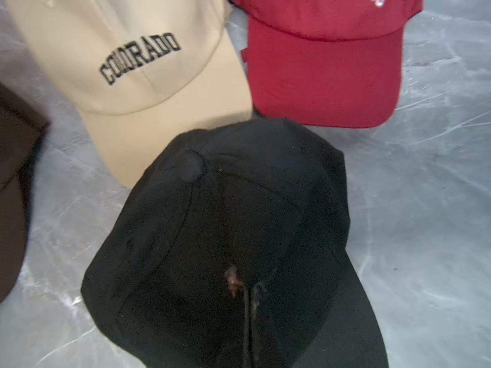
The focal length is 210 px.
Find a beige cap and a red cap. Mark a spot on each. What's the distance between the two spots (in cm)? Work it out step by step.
Beige cap: at (143, 62), depth ≈ 17.5 cm
Red cap: at (322, 54), depth ≈ 19.1 cm
Gap in the image plane ≈ 15.9 cm
Depth gap = 19.1 − 17.5 = 1.6 cm
Distance = √(gap in the image plane² + depth gap²) = √(15.9² + 1.6²) = 16.0 cm
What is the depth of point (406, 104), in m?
0.22
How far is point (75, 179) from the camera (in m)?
0.23
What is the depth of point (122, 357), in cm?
18.6
